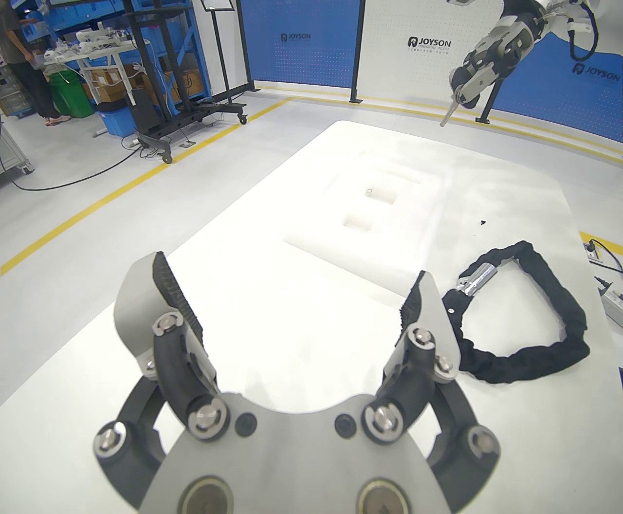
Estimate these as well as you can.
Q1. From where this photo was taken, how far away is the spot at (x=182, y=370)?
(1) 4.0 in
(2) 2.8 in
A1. (2) 2.8 in

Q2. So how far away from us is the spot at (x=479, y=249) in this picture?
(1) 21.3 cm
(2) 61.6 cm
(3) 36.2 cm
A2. (3) 36.2 cm

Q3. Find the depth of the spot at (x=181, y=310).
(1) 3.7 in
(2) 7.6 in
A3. (1) 3.7 in

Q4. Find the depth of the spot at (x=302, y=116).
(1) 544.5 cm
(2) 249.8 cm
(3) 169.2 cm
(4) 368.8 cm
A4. (2) 249.8 cm

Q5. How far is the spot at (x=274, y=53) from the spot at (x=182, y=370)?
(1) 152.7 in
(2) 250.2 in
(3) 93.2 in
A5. (1) 152.7 in

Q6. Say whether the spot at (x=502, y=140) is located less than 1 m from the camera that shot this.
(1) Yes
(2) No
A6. (2) No

